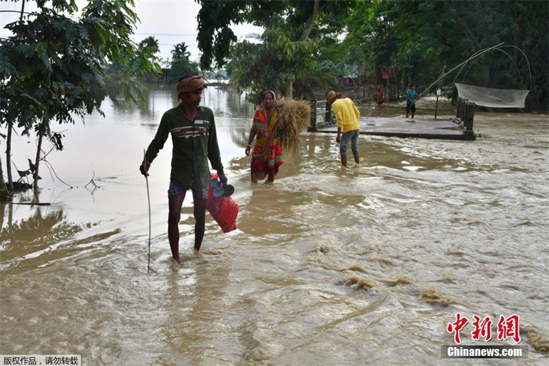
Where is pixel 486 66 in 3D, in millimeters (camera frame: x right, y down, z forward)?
(10760, -5910, 27312)

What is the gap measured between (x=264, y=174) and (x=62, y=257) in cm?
383

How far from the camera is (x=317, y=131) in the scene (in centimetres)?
1608

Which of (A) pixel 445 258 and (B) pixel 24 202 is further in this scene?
(B) pixel 24 202

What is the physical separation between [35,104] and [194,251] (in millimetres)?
3176

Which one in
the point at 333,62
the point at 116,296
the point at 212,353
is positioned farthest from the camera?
the point at 333,62

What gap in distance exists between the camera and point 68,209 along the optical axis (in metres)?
6.77

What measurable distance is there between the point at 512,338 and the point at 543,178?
6410mm

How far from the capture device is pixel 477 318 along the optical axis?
3631mm

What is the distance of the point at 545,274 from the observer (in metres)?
4.50

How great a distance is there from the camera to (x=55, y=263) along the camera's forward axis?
4.73 meters

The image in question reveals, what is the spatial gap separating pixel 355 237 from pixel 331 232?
32 cm

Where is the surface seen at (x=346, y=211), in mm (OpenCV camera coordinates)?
(900, 350, 6699)

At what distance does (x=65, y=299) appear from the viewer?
12.9 feet

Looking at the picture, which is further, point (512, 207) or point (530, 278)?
point (512, 207)

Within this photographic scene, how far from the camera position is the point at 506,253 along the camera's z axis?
5043 mm

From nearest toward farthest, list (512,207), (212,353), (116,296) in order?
1. (212,353)
2. (116,296)
3. (512,207)

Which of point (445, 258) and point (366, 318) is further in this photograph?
point (445, 258)

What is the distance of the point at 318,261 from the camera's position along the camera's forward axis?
4.78 m

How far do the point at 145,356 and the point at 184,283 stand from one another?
1.19 metres

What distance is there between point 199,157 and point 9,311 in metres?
1.83

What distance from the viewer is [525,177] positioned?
9.05m

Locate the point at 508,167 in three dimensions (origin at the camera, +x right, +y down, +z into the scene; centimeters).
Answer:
(441, -30, 1018)
